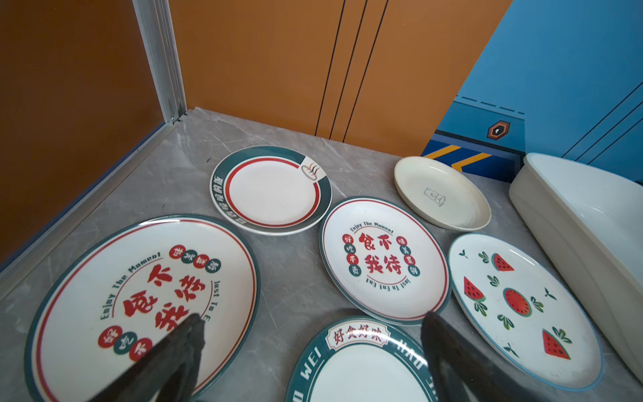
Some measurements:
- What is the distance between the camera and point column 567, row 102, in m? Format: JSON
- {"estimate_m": 0.472}
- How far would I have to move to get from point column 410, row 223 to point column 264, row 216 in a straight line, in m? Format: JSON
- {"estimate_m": 0.250}
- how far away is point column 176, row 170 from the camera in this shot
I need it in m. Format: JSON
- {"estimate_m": 0.386}
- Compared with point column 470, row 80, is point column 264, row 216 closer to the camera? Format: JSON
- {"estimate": true}
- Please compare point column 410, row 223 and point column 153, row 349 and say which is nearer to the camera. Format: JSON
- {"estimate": "point column 153, row 349"}
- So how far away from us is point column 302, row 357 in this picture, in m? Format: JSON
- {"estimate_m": 0.228}
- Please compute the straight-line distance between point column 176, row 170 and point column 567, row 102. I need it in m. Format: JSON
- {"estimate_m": 0.785}
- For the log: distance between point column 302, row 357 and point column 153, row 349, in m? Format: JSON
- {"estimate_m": 0.196}
